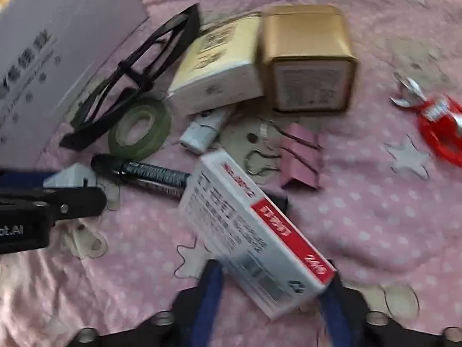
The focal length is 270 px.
Question: In the real world, how long is the white box at column 269, row 257? Give it in centimetres. Round it.
Answer: 6 centimeters.

Question: How far from the camera would you say the black marker at column 147, row 176 is? Give it in centimetres. Round it.
Answer: 13 centimeters.

Question: what's the real distance the green tape roll at column 147, row 109 to the black marker at column 147, row 176
Give it in centimetres. Round it.
Answer: 5 centimeters.

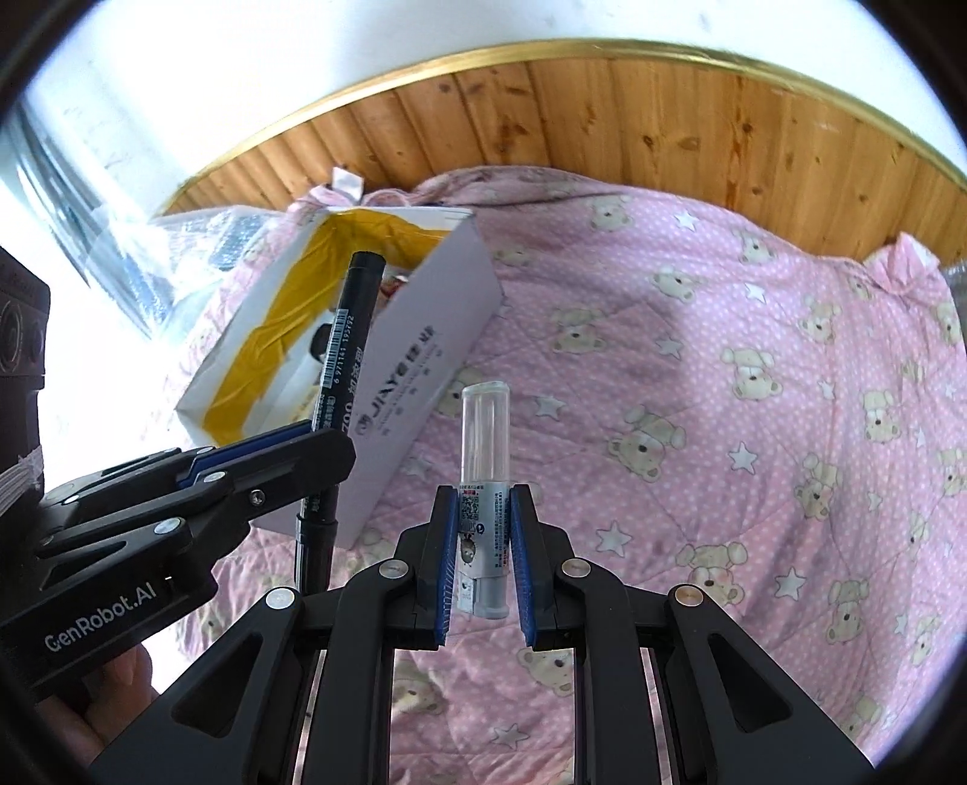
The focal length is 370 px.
Question: How far from the camera would you say the black marker at column 317, row 522 is? Give it in centimetres. Round it.
Answer: 12 centimeters.

Question: what's the real distance the pink quilt at column 737, row 412 to the black marker at column 317, row 522
Give it in centimetres. Round it.
Answer: 32 centimeters.

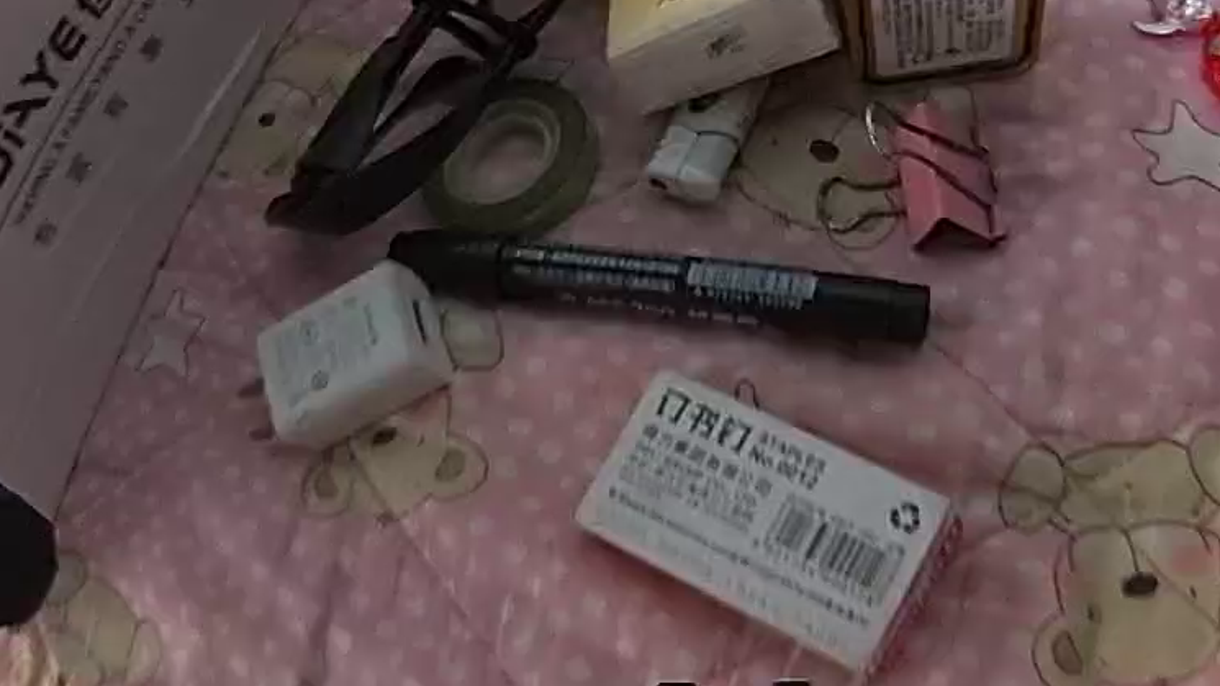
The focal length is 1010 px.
Question: How far from the camera would you say the black marker at column 495, row 270 is? Give it in centimetres. Round it.
Answer: 24 centimeters.

Question: what's the real distance the green tape roll at column 485, row 190 to the black marker at column 495, row 270
Give it in centimetres. Round it.
Answer: 3 centimeters.

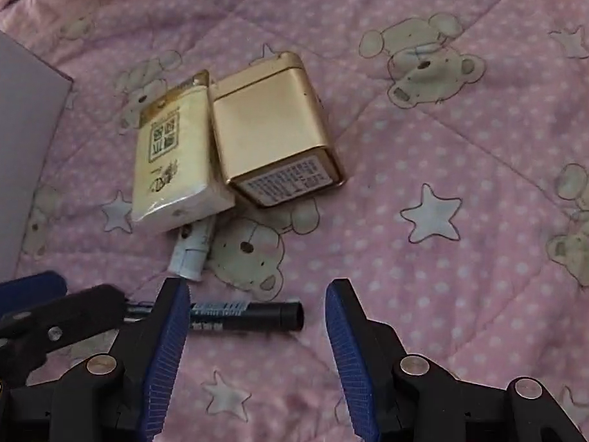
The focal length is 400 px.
Question: How far from the camera would you say the box at column 274, row 145 is? Give it in centimetres. Round it.
Answer: 16 centimeters.

